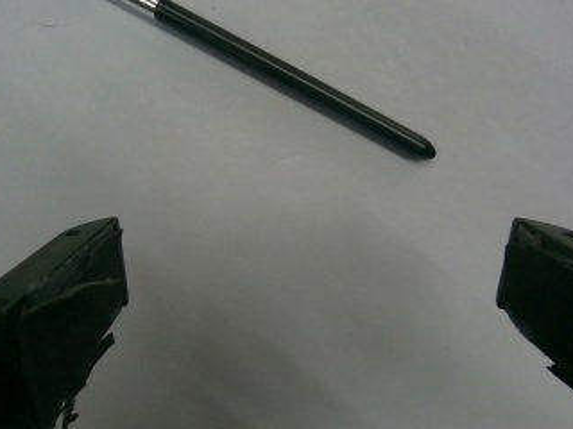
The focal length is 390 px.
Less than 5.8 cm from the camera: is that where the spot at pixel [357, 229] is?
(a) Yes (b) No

b

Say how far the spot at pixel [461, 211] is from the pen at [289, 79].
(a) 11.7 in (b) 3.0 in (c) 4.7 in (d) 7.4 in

b

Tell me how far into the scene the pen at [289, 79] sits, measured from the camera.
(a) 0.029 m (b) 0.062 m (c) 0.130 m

c

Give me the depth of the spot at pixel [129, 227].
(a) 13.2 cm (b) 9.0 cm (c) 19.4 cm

a

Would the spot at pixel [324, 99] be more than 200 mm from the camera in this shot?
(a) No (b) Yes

a

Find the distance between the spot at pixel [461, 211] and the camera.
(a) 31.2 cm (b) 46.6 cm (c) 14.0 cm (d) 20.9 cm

c

